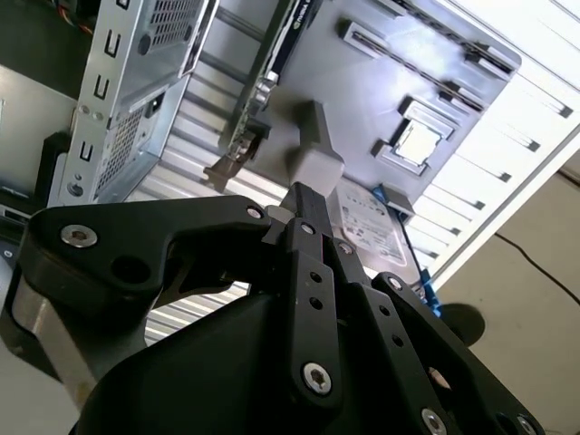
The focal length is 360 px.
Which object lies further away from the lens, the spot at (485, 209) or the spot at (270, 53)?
the spot at (485, 209)
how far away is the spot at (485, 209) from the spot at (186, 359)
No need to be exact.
42 cm
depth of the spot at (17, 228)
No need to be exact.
22 cm
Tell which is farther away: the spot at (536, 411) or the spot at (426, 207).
the spot at (536, 411)
